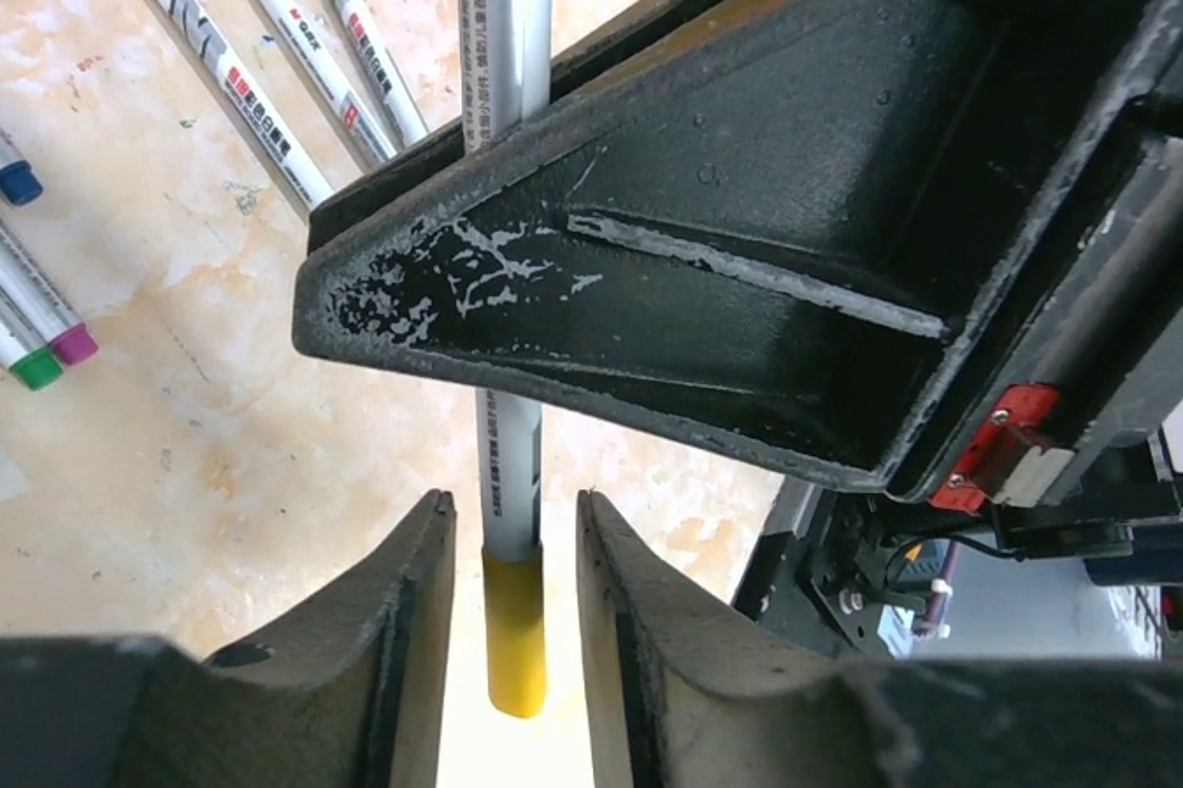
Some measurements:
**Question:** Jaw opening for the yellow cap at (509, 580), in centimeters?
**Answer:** 1 cm.

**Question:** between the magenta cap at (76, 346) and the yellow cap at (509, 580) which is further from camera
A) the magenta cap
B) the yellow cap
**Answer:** A) the magenta cap

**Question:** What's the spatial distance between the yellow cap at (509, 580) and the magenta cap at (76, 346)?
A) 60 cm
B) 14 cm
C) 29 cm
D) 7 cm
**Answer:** B) 14 cm

